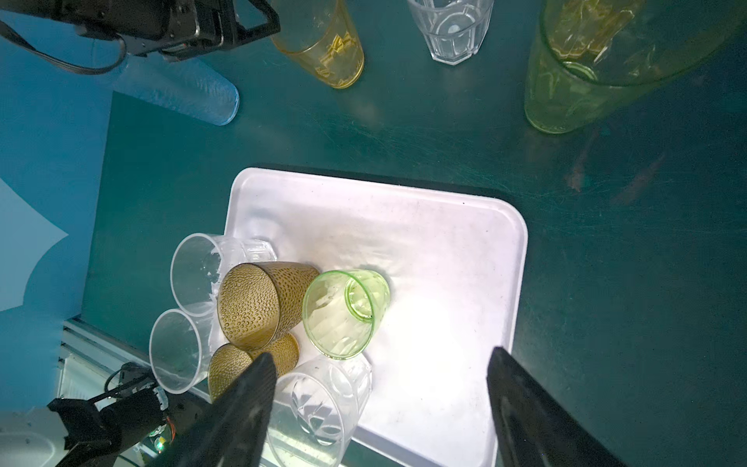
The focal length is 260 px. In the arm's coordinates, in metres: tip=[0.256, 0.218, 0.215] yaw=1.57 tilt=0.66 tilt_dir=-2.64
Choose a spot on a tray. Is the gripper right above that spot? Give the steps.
Tray: pixel (445, 226)
Where the gripper would land: (438, 283)
Offset right in the image ≈ 0.009 m
Offset up in the image ≈ 0.057 m
Image right, in the arm's axes = (cos(yaw), sin(yaw)) = (cos(1.57), sin(1.57)) = (0.001, 1.000)
Image up, in the arm's axes = (-sin(yaw), cos(yaw)) = (-1.000, 0.001)
Move = offset right × image right + offset up × image up = 0.009 × (0.001, 1.000) + 0.057 × (-1.000, 0.001) = (-0.057, 0.009) m
Goal = tip + move = (0.256, 0.218) + (-0.057, 0.009) = (0.199, 0.227) m
Distance to move = √((-0.057)² + 0.009²) = 0.058 m
Lined up (within 0.02 m)? 0.058 ≥ 0.02, so no
